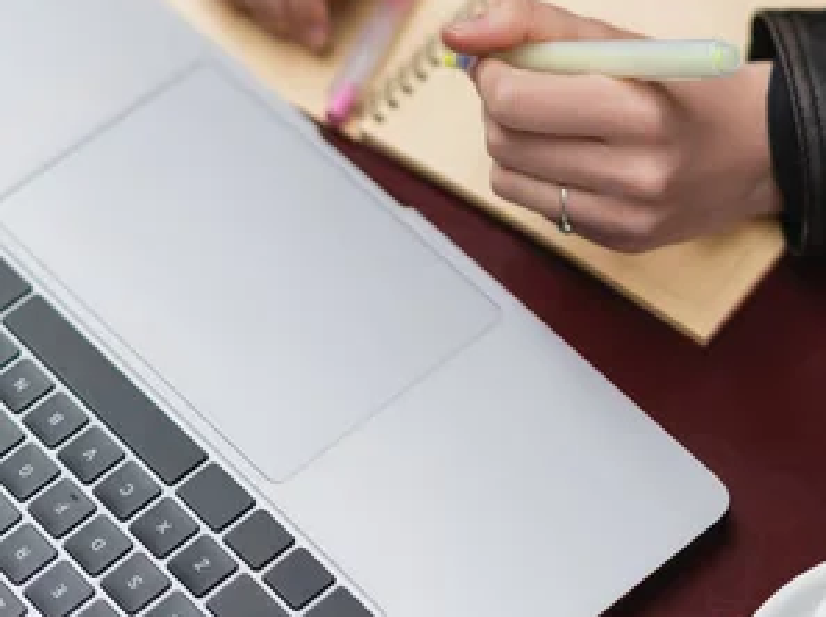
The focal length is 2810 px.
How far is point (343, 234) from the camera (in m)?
0.917
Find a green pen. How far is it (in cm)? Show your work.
Position in the image: (618, 56)
Opposite edges: (443, 56), (741, 59)
Size in pixels = sqrt((741 - 443)**2 + (59 - 56)**2) = 298 px
Real size ~ 9.3 cm
Depth = focal length * real size / size in pixels = 2810 * 9.3 / 298 = 87.7 cm
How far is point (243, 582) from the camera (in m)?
0.836
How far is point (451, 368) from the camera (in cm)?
88.7
